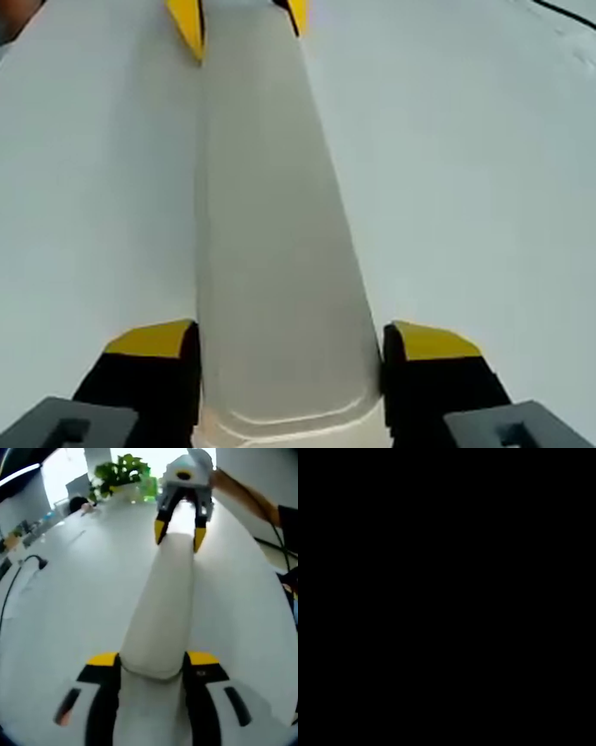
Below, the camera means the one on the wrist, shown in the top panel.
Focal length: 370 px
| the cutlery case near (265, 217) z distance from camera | 12.7 cm. |
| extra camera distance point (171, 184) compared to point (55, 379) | 5.3 cm. |
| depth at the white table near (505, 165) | 19.0 cm. |
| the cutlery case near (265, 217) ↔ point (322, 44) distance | 17.1 cm. |
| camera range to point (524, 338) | 13.9 cm. |
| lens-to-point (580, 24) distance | 34.0 cm. |
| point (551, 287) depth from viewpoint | 15.1 cm. |
